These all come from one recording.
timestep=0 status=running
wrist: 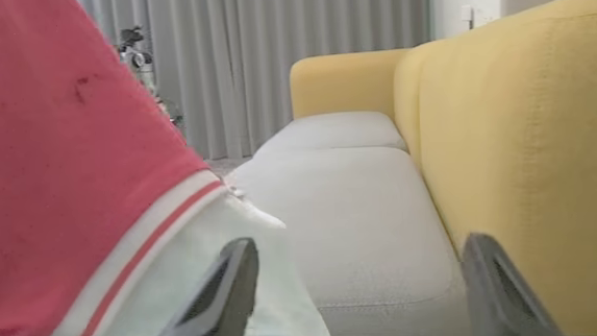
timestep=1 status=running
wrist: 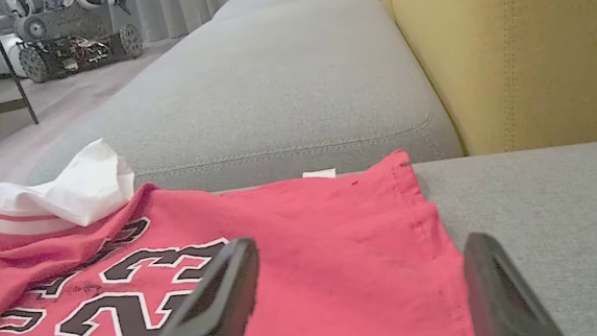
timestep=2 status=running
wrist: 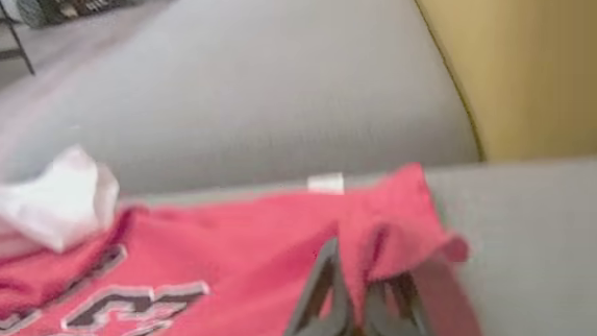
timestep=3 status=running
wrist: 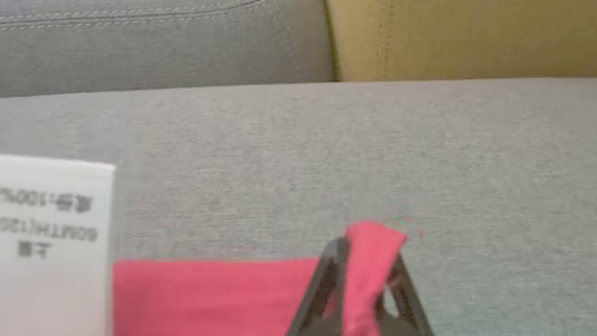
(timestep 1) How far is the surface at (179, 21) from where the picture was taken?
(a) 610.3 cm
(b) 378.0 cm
b
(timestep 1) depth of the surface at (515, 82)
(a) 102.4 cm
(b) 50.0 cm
b
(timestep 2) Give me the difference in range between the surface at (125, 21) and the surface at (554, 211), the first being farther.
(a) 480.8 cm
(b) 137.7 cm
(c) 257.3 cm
c
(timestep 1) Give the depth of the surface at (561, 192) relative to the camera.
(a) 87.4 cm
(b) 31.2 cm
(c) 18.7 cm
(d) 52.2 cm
b
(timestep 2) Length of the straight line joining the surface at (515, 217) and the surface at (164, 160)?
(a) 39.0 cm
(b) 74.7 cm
a
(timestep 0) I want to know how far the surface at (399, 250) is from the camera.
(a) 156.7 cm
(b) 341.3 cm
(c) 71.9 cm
c
